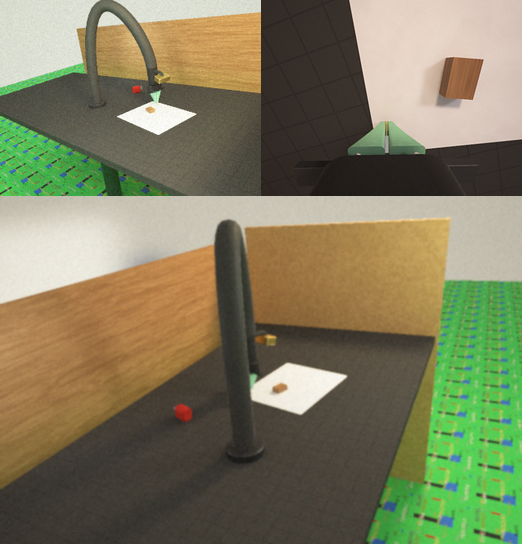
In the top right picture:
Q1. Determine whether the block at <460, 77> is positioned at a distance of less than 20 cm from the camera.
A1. yes

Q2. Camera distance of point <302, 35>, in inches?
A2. 4.5 in

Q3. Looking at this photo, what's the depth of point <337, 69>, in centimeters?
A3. 12.4 cm

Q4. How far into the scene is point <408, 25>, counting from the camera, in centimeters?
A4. 11.3 cm

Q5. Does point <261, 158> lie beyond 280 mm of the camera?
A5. no

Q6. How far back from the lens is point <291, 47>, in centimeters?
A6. 11.7 cm

